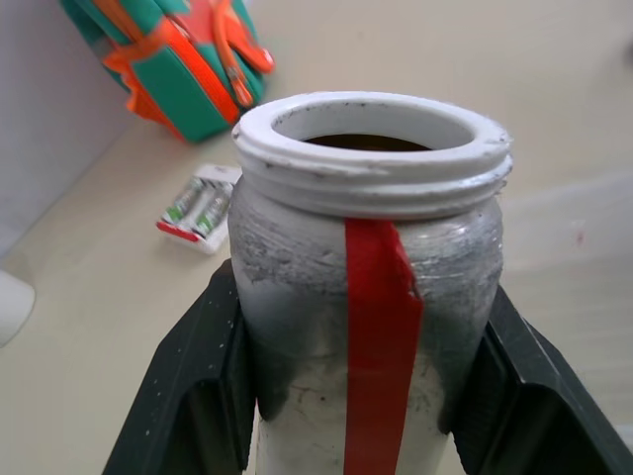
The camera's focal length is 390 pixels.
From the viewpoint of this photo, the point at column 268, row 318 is 61 millimetres away.
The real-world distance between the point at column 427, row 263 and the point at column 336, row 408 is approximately 28 millimetres.
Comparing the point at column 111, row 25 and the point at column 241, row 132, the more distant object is the point at column 111, row 25.
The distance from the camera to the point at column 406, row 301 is 54 millimetres.
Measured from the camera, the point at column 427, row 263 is 54 millimetres away.
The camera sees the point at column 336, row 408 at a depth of 63 millimetres.
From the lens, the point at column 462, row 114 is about 65 millimetres away.
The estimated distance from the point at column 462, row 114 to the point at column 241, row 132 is 36 millimetres.
